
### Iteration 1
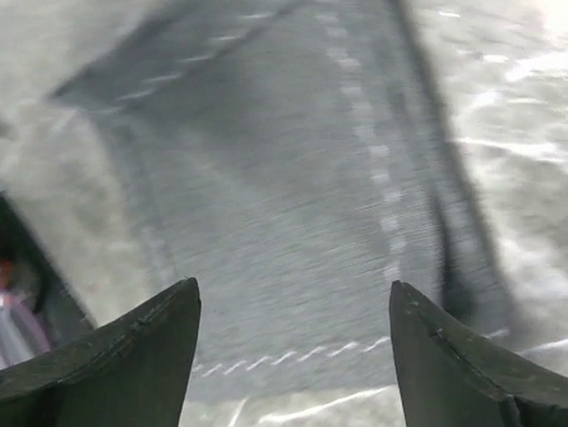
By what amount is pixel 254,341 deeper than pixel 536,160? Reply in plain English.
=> Compared with pixel 536,160, pixel 254,341 is farther from the lens by 4.9 inches.
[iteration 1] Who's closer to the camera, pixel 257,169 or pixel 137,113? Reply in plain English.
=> Of pixel 257,169 and pixel 137,113, the one in front from the camera's view is pixel 257,169.
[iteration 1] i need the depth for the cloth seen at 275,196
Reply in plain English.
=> Measured from the camera, the cloth seen at 275,196 is 11.3 inches away.

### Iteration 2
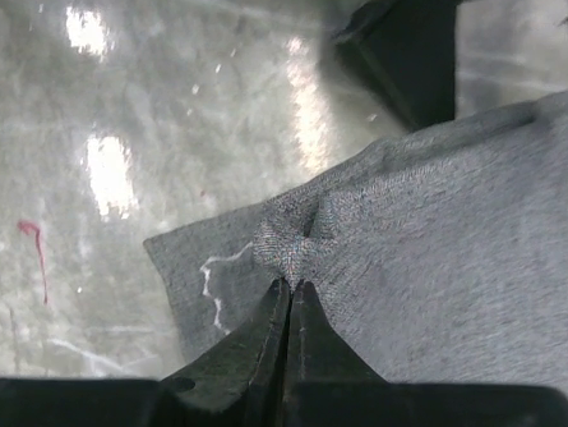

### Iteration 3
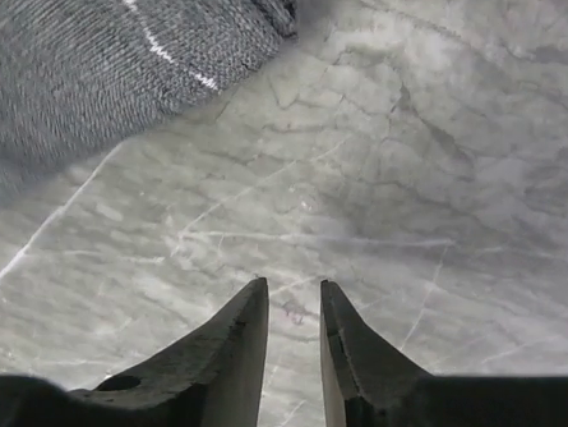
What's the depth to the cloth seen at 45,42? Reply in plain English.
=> The photo places the cloth seen at 45,42 at a depth of 5.4 inches.
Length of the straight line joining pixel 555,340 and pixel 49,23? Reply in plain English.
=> distance from pixel 555,340 to pixel 49,23 is roughly 7.2 inches
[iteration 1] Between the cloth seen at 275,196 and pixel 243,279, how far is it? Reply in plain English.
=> The cloth seen at 275,196 lies at a distance from pixel 243,279 of about 2.5 inches.
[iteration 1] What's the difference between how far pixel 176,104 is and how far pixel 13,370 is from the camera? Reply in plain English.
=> Seen from the camera, pixel 176,104 lies further off than pixel 13,370 by about 9.6 inches.

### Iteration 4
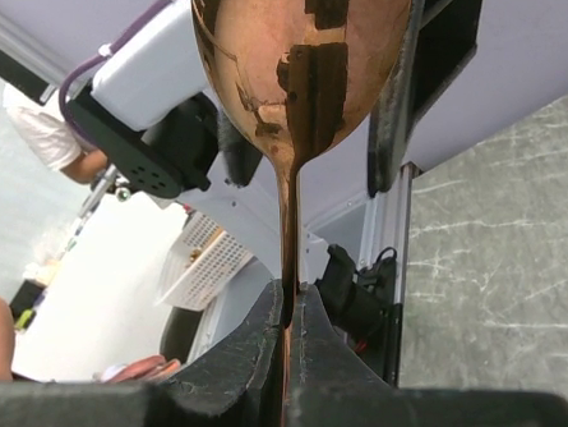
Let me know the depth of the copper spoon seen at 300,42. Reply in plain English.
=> Measured from the camera, the copper spoon seen at 300,42 is 3.8 inches away.
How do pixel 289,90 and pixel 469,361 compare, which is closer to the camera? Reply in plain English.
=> Between pixel 289,90 and pixel 469,361, the one that comes first in depth is pixel 289,90.
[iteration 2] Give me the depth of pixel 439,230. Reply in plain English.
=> Pixel 439,230 is at a depth of 10.0 inches.
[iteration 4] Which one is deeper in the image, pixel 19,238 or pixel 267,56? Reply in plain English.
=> Comparing how far pixel 267,56 and pixel 19,238 are from the camera, the farther is pixel 19,238.
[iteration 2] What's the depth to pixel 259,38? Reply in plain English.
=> From where the picture was taken, pixel 259,38 is about 10.0 inches away.
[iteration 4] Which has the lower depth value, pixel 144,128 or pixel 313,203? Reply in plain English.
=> Between pixel 144,128 and pixel 313,203, the one that comes first in depth is pixel 144,128.
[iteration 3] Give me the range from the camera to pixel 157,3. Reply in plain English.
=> The camera is separated from pixel 157,3 by 4.8 inches.
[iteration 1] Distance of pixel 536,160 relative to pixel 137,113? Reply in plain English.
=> The direct distance between pixel 137,113 and pixel 536,160 works out to 10.4 inches.
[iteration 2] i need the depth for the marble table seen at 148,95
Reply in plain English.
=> The depth of the marble table seen at 148,95 is 9.8 inches.
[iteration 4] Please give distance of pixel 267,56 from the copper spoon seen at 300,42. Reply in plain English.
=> The segment joining pixel 267,56 and the copper spoon seen at 300,42 has a length of 0.3 inches.
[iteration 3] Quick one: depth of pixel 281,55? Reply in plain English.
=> From where the picture was taken, pixel 281,55 is about 5.0 inches away.
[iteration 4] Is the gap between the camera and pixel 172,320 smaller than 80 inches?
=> yes
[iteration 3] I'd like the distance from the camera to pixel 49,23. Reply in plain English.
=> The z-distance from the camera to pixel 49,23 is 5.2 inches.
